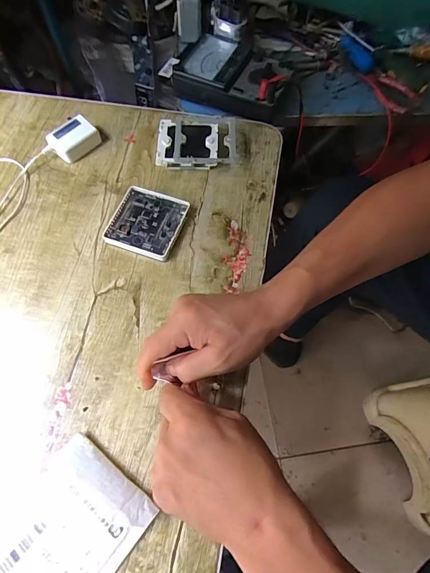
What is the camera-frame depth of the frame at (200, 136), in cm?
48.6
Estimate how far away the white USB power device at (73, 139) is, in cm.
49.5
